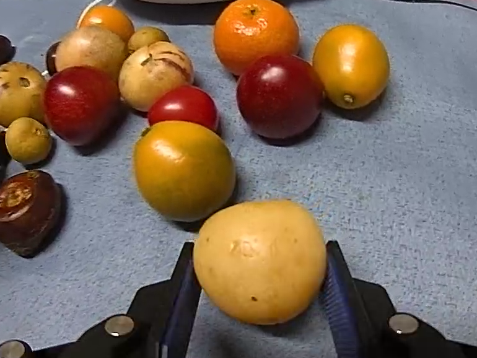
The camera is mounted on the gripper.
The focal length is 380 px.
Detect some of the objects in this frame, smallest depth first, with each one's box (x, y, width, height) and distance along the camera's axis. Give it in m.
yellow-orange citrus fruit: [133, 121, 103, 101]; 0.131 m
yellow-orange citrus fruit: [312, 24, 78, 85]; 0.159 m
red cherry tomato: [147, 85, 71, 46]; 0.161 m
small yellow-green fruit: [128, 27, 42, 26]; 0.205 m
yellow-orange citrus fruit: [77, 5, 58, 38]; 0.218 m

